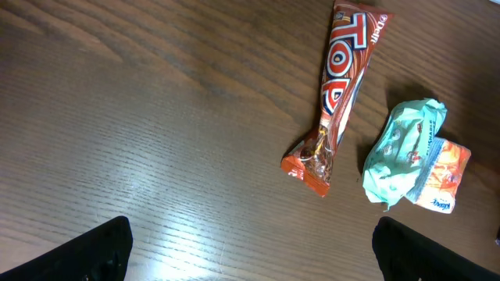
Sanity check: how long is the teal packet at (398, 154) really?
11.2 centimeters
